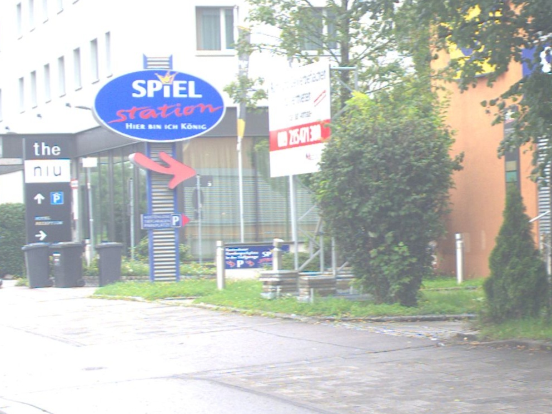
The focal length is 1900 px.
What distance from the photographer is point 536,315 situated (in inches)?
731

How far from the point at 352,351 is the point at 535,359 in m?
3.05

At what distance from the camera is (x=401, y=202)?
24.4m

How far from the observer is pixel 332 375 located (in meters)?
16.9

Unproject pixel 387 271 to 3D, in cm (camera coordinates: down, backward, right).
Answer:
(84, -2495, 147)

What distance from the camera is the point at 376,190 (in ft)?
80.9

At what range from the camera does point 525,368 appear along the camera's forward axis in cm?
1636

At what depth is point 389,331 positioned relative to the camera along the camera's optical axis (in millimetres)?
21868

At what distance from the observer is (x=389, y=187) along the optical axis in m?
24.6

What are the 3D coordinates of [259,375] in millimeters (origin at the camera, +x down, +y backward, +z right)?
(1548, -17617, -153)

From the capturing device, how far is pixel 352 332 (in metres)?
22.3

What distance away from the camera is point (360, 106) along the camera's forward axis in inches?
1156

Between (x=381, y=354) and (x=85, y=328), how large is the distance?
360 inches

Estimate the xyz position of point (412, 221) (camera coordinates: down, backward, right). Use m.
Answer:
(0.19, -24.61, 1.77)
